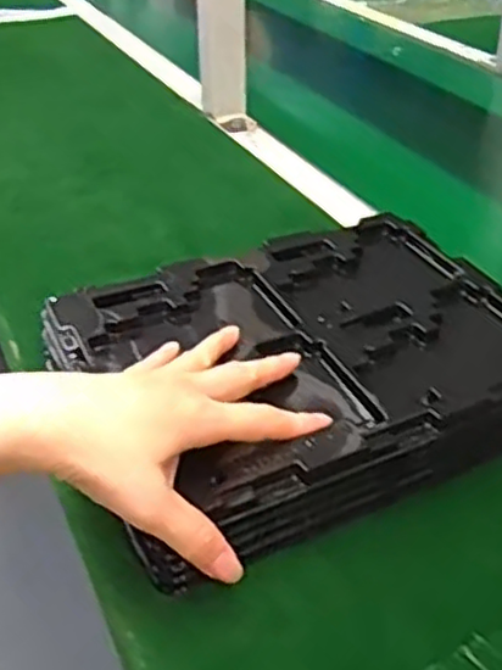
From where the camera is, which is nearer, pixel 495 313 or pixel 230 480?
pixel 230 480

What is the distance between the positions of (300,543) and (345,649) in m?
0.063

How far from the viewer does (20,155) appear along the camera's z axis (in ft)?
2.864

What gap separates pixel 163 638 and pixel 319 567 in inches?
3.18

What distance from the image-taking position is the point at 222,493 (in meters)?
0.400

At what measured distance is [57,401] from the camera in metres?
0.367

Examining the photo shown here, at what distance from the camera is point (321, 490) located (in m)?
0.421

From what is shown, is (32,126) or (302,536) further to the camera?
(32,126)

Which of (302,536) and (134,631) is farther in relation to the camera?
(302,536)

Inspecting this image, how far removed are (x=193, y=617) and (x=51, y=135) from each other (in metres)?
0.654

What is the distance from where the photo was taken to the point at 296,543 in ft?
1.393

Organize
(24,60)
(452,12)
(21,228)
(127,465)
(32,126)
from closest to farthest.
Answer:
(127,465)
(21,228)
(32,126)
(24,60)
(452,12)

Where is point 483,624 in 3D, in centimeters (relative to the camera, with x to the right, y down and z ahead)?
(10.8, 13.5, 38.6)

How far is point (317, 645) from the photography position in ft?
1.242

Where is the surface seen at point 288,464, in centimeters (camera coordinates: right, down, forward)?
(1.9, 6.4, 41.5)

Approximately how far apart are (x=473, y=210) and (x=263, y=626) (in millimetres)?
944

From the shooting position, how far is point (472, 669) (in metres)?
0.367

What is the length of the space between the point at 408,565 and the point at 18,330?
0.335m

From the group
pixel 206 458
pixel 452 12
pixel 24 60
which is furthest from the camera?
pixel 452 12

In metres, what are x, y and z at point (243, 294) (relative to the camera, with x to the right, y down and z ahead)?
(-0.005, -0.028, 0.567)

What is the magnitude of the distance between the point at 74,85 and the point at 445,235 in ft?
1.932

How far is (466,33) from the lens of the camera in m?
1.406

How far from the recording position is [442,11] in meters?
1.423
